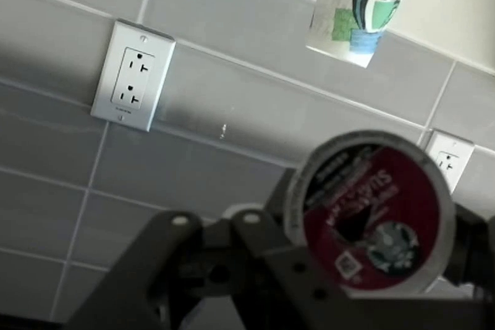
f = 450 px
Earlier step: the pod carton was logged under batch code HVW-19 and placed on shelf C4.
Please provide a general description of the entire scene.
A dark gripper is holding a round pod with a dark red lid and a pale rim in front of a wall covered in grey tiles. White electrical outlets are mounted on the wall, and part of a colourful picture or sticker is visible near the top. The view is tilted.
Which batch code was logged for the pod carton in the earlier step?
The batch code logged for the pod carton was HVW-19.
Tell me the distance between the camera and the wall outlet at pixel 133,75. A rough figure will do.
526 mm.
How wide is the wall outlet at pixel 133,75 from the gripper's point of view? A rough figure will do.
69 mm.
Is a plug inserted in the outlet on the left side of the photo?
No, it is empty.
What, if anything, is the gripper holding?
A round pod with a dark red lid.
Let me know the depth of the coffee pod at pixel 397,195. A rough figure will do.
136 mm.
